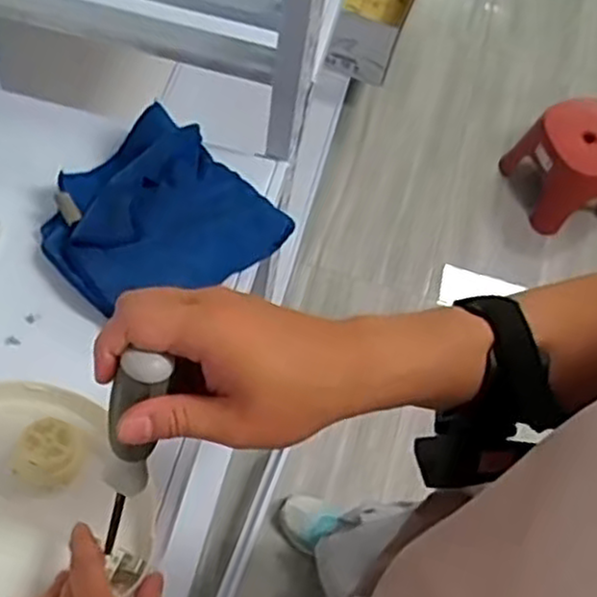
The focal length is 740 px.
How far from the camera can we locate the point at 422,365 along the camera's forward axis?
0.391 meters

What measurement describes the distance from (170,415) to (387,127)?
75.87 inches

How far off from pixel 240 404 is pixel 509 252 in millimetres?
1723

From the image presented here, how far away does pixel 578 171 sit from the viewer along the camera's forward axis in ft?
6.214

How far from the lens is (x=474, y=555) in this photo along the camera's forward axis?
347 millimetres

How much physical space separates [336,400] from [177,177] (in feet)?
1.166

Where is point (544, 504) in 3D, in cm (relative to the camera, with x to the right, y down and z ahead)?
(10.3, 8.8, 32.1)

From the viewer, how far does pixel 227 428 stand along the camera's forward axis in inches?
14.13

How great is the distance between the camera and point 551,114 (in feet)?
6.144

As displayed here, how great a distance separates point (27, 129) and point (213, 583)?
1088mm

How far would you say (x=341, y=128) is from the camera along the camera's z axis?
2.110 metres

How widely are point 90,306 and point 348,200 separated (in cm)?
131.7

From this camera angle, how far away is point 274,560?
1494mm

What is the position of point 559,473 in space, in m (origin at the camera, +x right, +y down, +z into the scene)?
(0.110, 0.075, 0.324)

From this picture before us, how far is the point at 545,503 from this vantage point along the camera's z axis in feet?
1.053

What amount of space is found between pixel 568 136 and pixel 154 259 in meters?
1.518

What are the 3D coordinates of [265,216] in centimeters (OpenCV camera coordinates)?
(-3.0, -7.0, 65.4)

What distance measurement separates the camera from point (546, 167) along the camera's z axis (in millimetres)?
1921
